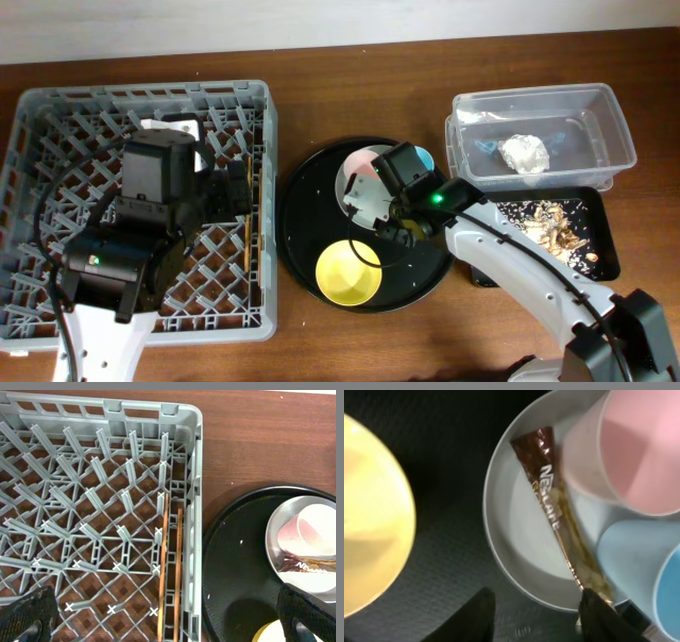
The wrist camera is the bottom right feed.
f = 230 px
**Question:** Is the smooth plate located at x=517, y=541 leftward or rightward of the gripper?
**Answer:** For the smooth plate located at x=517, y=541, it's left.

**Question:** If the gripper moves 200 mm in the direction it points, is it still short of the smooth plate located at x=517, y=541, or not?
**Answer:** no

